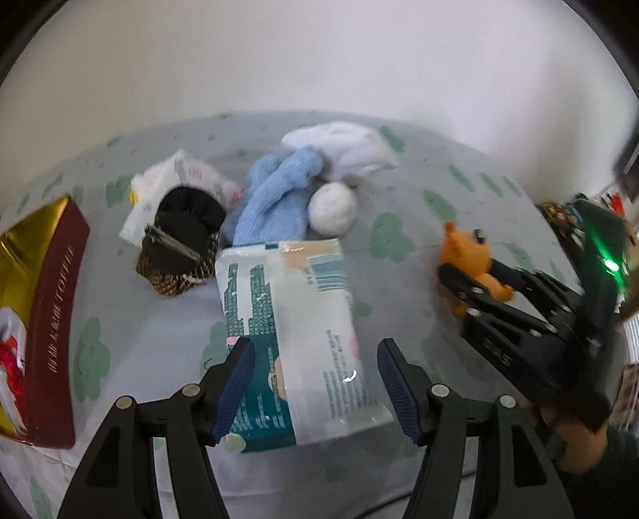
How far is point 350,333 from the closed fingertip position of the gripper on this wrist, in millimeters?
20

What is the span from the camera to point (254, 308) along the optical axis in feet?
0.451

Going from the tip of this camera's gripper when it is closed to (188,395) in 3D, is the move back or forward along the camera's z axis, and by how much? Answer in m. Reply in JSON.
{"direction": "back", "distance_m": 0.063}

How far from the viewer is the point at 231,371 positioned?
0.084m

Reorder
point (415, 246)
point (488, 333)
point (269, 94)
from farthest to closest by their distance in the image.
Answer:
point (269, 94) > point (415, 246) > point (488, 333)

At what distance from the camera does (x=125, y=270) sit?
16.6 cm

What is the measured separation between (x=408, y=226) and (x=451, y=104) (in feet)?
1.088

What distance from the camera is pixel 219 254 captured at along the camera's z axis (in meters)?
0.166

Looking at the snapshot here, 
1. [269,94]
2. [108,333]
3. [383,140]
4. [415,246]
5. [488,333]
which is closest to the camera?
[488,333]

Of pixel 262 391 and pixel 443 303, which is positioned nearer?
pixel 262 391

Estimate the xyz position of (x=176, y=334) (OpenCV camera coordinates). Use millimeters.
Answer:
(-96, 41, 148)

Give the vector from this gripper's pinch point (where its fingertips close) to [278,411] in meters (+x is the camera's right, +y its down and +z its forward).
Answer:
(-0.018, 0.034, -0.022)

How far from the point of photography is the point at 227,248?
0.169 m

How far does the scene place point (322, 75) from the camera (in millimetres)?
286

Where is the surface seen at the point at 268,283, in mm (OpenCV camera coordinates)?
(-28, 5, 148)

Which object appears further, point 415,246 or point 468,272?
point 415,246

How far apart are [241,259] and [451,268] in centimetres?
15.8

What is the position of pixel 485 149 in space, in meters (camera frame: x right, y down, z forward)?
(0.394, -0.291, 0.408)

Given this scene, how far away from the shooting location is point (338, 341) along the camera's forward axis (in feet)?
0.422

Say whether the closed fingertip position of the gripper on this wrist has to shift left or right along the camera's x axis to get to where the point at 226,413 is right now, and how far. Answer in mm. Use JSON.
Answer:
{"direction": "left", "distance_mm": 31}

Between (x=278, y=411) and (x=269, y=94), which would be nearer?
(x=278, y=411)

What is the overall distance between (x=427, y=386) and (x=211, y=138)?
1.181 feet

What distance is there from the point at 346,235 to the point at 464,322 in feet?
0.407

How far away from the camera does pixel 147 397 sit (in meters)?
0.120

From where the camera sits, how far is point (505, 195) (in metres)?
0.333

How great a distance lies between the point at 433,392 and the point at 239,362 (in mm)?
74

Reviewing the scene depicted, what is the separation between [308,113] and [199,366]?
1.241 feet
